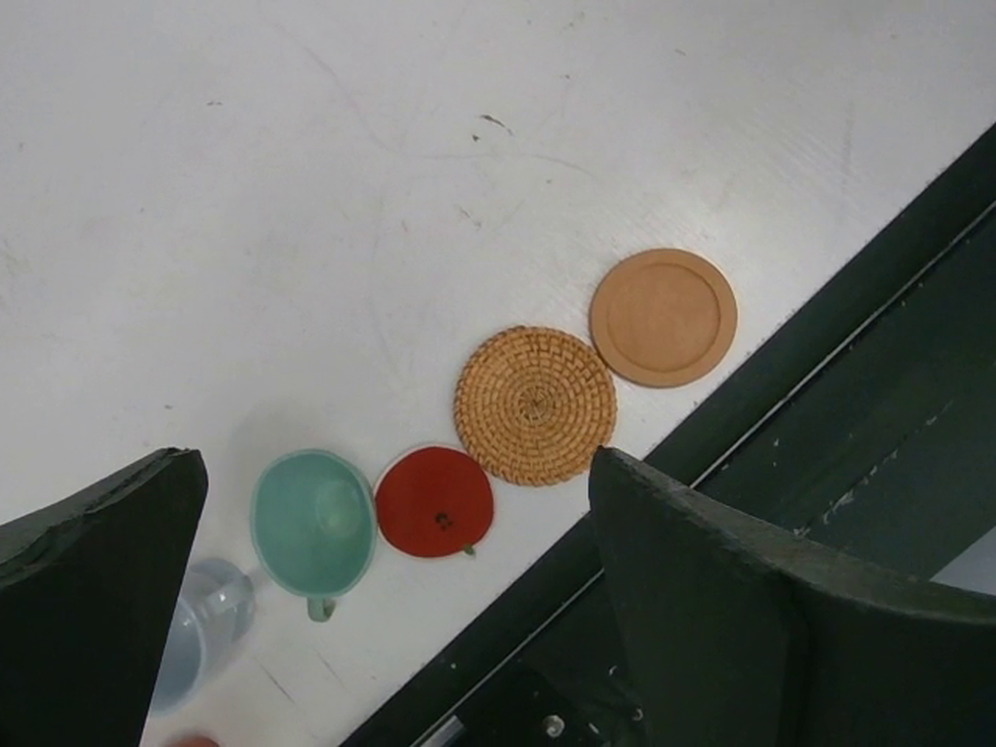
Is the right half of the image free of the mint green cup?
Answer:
yes
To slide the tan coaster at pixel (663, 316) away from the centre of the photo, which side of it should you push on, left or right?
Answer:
left
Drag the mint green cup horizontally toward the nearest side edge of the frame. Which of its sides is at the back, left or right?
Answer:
right
